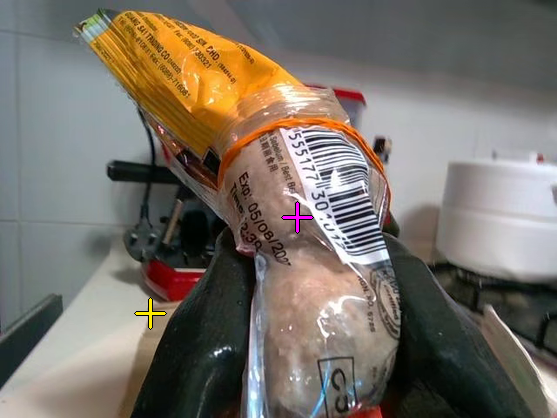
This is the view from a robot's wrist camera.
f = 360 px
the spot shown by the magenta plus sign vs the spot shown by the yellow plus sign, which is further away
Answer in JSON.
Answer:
{"value": "spot shown by the yellow plus sign"}
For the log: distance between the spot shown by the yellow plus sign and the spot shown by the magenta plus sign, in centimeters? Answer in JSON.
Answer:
{"value_cm": 38.0}
